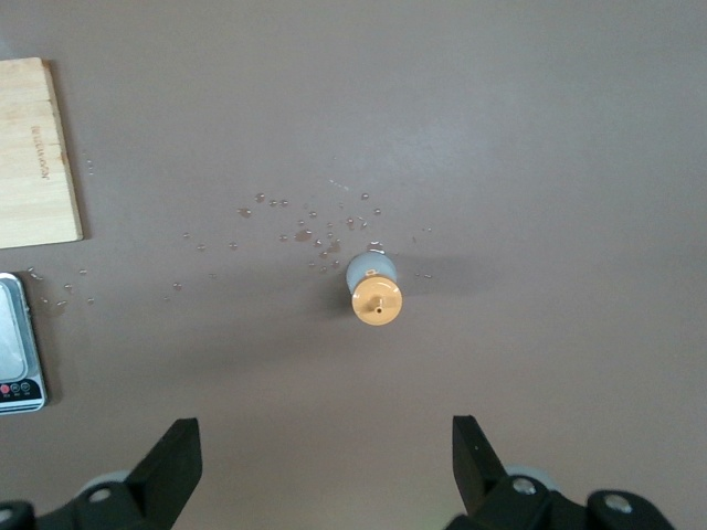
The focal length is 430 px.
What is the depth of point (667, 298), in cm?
62.2
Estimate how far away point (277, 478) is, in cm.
65.8
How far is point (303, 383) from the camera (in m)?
0.636
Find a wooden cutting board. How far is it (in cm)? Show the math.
Pixel: (38, 201)
Edges: (22, 60), (41, 243)
Size in pixels = √((41 - 22)² + (243 - 60)²) = 184 px
Actual size ≈ 23.8 cm
Depth = focal length · actual size / size in pixels = 430 · 23.8 / 184 = 55.6 cm
